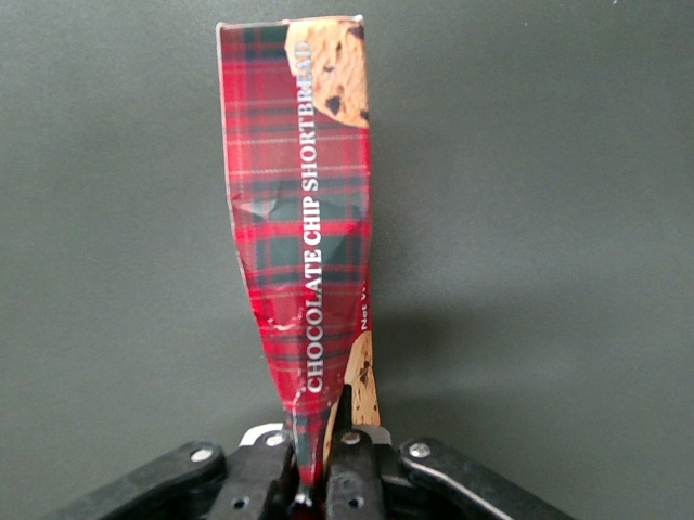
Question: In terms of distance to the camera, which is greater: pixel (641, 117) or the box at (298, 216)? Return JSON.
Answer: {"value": "pixel (641, 117)"}

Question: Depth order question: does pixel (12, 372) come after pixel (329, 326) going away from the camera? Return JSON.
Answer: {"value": true}

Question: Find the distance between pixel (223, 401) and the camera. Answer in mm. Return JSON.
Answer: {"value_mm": 181}

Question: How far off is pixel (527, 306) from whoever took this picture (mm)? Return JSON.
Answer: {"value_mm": 172}

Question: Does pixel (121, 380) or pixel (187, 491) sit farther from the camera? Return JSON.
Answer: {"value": "pixel (121, 380)"}

